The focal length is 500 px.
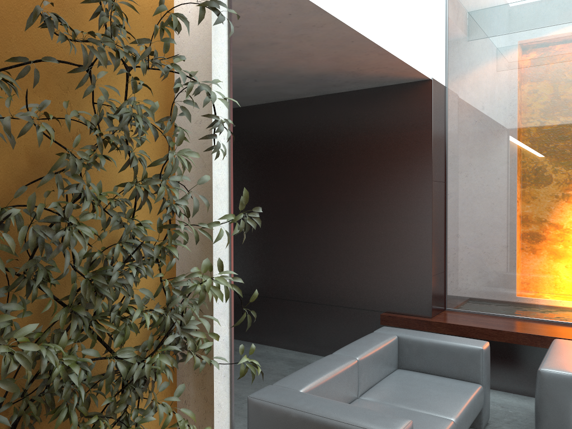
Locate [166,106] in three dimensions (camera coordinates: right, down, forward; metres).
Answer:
(-0.58, -0.53, 2.42)

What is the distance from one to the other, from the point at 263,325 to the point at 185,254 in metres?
3.94

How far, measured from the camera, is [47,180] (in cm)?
169

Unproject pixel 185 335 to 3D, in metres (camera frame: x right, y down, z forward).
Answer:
(-0.41, 0.50, 2.02)

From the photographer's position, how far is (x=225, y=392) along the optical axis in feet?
7.93

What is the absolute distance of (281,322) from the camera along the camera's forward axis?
603 cm

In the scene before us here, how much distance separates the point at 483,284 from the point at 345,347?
213 cm

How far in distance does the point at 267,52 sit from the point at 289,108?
1.85 meters

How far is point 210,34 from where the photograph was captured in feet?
7.61

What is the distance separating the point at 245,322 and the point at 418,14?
4084 mm

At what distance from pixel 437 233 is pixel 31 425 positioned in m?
4.18

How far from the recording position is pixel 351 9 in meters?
3.49

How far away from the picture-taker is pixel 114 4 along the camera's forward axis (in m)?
1.78

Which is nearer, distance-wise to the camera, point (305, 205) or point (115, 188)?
point (115, 188)

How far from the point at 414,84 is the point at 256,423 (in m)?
3.68

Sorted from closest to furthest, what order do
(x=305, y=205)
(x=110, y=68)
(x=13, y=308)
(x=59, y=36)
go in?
(x=59, y=36)
(x=13, y=308)
(x=110, y=68)
(x=305, y=205)

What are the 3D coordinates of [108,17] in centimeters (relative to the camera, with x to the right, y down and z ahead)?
(-67, -75, 188)

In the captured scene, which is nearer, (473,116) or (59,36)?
(59,36)

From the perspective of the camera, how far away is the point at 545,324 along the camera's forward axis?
4.72 meters

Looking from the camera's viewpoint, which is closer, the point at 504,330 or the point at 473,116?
the point at 504,330

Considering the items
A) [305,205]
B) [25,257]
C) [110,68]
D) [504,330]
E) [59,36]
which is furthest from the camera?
[305,205]

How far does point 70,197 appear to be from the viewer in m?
2.00

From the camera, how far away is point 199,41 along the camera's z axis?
2.36m
